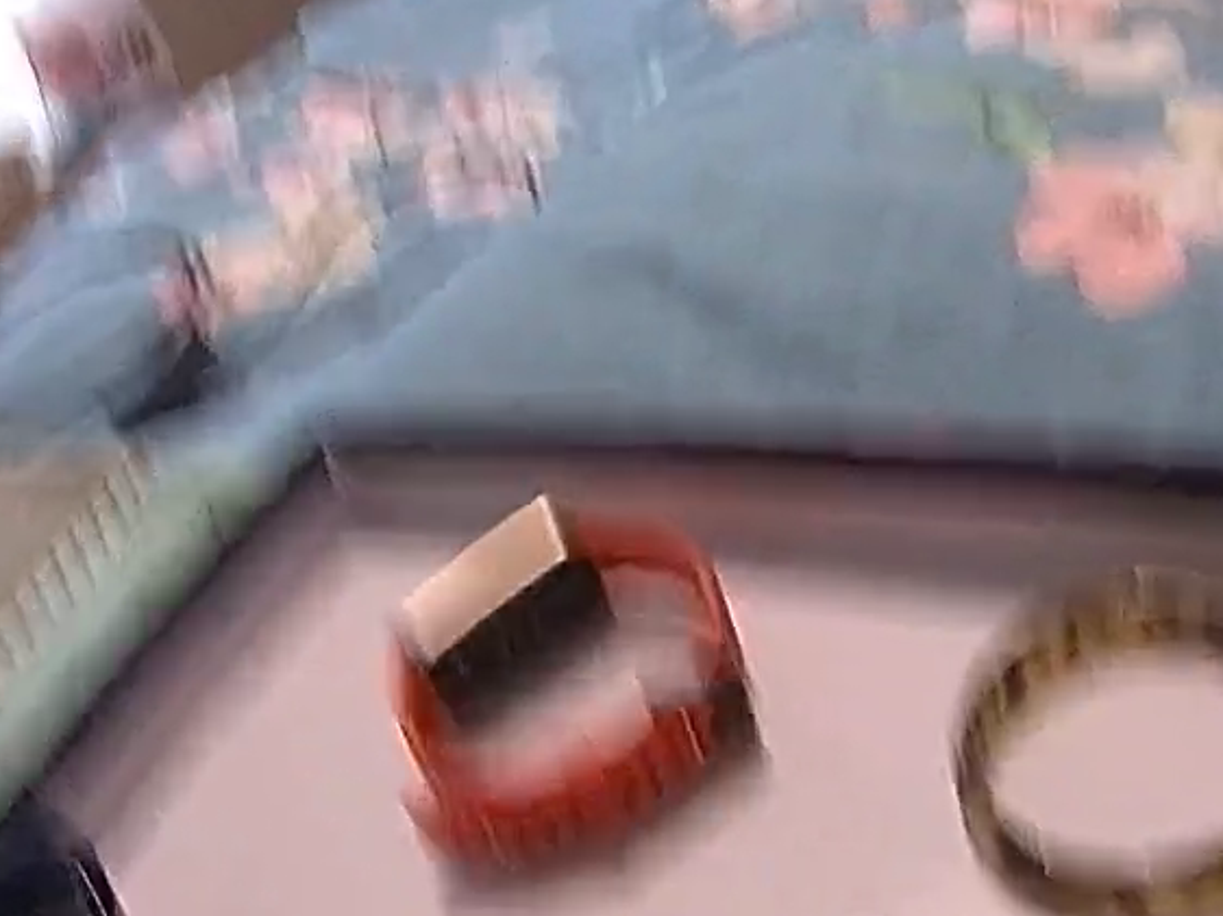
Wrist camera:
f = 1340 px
[request] Would you say the orange watch is wider than 0.03 meters?
[reply] Yes
[request] what depth is the orange watch at
[reply] About 0.264 meters
